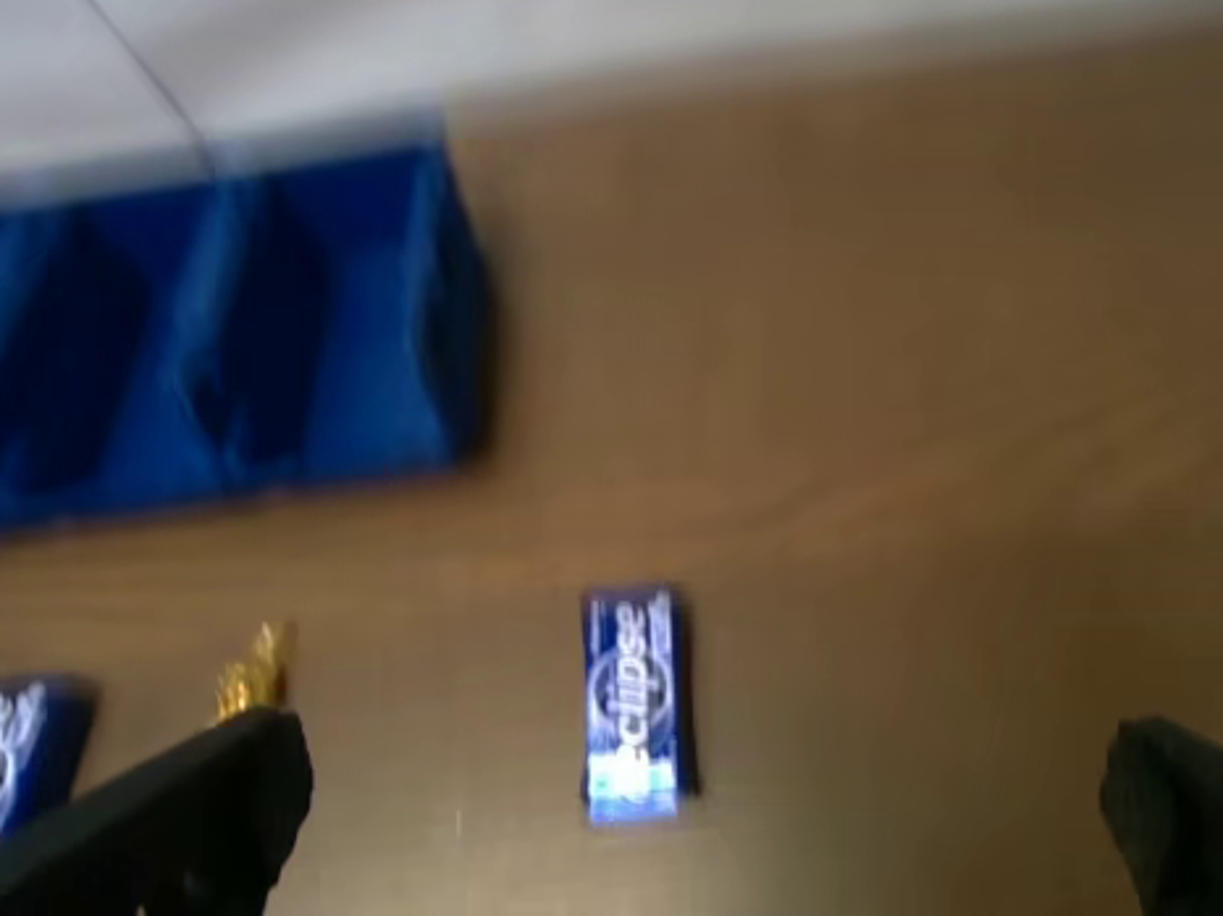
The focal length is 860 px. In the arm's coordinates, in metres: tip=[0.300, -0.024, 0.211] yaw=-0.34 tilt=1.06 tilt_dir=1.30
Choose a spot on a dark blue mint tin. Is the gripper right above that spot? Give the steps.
Dark blue mint tin: pixel (22, 730)
Spot straight below the gripper: (784, 894)
Gap right in the image ≈ -0.282 m
Gap up in the image ≈ 0.045 m
Image right, in the arm's axes = (cos(yaw), sin(yaw)) = (cos(-0.34), sin(-0.34)) = (0.943, -0.333)
Image up, in the arm's axes = (-sin(yaw), cos(yaw)) = (0.333, 0.943)
Move = gap right · image right + gap up · image up = -0.282 · (0.943, -0.333) + 0.045 · (0.333, 0.943) = (-0.251, 0.136) m
Goal = tip + move = (0.300, -0.024) + (-0.251, 0.136) = (0.049, 0.112) m
Distance to move = √((-0.251)² + 0.136²) = 0.285 m
Lined up (within 0.02 m)? 0.285 ≥ 0.02, so no
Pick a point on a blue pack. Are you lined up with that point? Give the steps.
Blue pack: pixel (641, 770)
Spot straight below the gripper: (784, 894)
Gap right in the image ≈ -0.049 m
Gap up in the image ≈ 0.036 m
Image right, in the arm's axes = (cos(yaw), sin(yaw)) = (cos(-0.34), sin(-0.34)) = (0.943, -0.333)
Image up, in the arm's axes = (-sin(yaw), cos(yaw)) = (0.333, 0.943)
Move = gap right · image right + gap up · image up = -0.049 · (0.943, -0.333) + 0.036 · (0.333, 0.943) = (-0.034, 0.050) m
Goal = tip + move = (0.300, -0.024) + (-0.034, 0.050) = (0.266, 0.026) m
Distance to move = √((-0.034)² + 0.050²) = 0.060 m
Lined up (within 0.02 m)? 0.060 ≥ 0.02, so no
